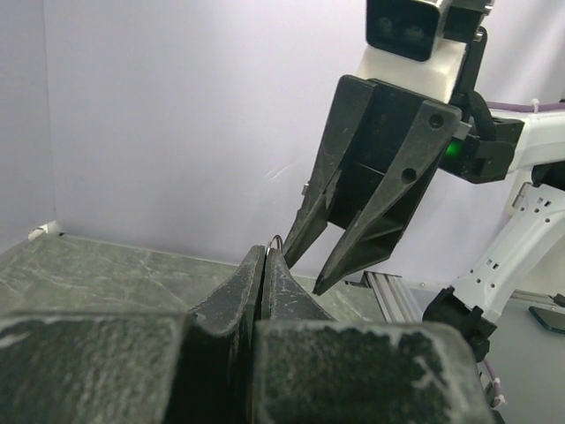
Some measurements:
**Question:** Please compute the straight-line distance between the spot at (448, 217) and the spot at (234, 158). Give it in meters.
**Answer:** Around 0.488 m.

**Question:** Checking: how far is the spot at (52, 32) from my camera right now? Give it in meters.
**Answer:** Its depth is about 0.615 m.

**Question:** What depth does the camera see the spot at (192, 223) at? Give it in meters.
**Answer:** Depth: 0.763 m.

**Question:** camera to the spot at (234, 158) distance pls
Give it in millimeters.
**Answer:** Its depth is about 706 mm.

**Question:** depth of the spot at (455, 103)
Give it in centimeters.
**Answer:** The depth is 28.2 cm.

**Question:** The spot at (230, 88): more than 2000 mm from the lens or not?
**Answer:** no

